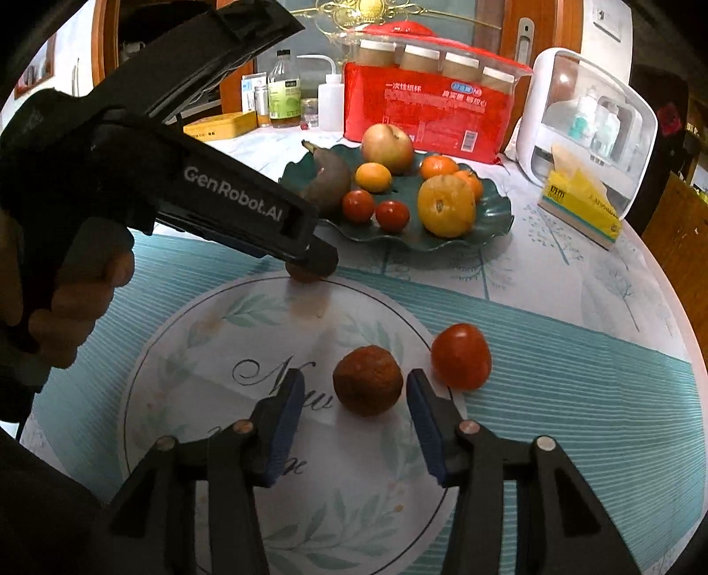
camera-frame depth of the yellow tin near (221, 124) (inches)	17.3
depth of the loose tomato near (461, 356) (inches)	4.9
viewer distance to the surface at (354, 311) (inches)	6.7
